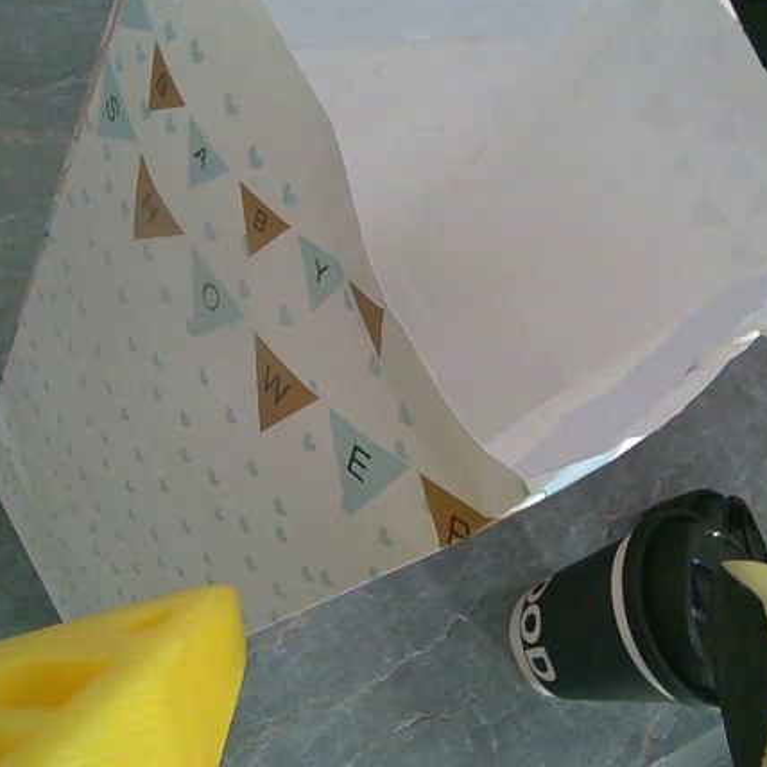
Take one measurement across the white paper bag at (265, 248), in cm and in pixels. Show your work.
Physical span ≈ 26.8 cm
Edges: (2, 388), (720, 8)
Span in the image = √((720 − 2)² + (388 − 8)²) = 812 px
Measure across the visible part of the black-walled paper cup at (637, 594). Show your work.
Physical span ≈ 8.0 cm
Edges: (634, 699), (640, 522)
Span in the image = √((640 − 634)² + (699 − 522)²) = 177 px
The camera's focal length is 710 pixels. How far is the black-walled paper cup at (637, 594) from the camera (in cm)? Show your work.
Depth = focal length × physical span ÷ span in the image = 710 × 8.0 ÷ 177 = 32.1 cm
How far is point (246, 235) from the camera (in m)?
0.118
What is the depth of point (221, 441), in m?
0.138
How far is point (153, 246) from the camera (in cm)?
13.7
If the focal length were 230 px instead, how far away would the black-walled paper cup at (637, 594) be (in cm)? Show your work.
Depth = focal length × physical span ÷ span in the image = 230 × 8.0 ÷ 177 = 10.4 cm
